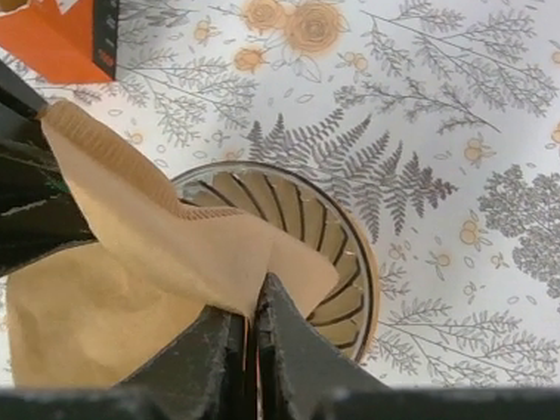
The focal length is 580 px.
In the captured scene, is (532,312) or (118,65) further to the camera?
(118,65)

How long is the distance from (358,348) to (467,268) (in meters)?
0.213

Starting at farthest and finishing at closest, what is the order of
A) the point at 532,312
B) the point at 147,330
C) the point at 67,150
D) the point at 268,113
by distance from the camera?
the point at 268,113 → the point at 532,312 → the point at 147,330 → the point at 67,150

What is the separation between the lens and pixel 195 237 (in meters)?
0.154

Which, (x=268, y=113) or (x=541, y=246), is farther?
(x=268, y=113)

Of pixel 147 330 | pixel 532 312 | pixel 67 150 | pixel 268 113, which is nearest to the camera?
pixel 67 150

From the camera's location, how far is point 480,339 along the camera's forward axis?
0.404 meters

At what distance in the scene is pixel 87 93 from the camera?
0.466 metres

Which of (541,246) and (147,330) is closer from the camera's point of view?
(147,330)

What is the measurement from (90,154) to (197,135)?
304 mm

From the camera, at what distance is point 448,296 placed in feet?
1.346

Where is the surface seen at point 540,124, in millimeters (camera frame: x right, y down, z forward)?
(185, -60, 419)

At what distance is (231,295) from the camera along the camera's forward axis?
0.452ft

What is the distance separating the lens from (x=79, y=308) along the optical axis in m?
0.183

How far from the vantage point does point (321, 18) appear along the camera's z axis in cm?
45.0

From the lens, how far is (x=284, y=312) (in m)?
0.114

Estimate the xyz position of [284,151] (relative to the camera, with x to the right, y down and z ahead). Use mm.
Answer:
(3, -44, 439)

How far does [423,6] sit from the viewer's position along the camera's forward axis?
0.441 meters

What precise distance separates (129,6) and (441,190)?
28.8cm

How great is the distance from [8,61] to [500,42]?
39.2 centimetres

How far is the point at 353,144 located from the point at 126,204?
11.97 inches

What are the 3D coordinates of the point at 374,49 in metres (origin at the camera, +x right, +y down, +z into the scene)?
(0.071, -0.121, 0.441)

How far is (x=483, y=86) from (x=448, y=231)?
11.0 centimetres
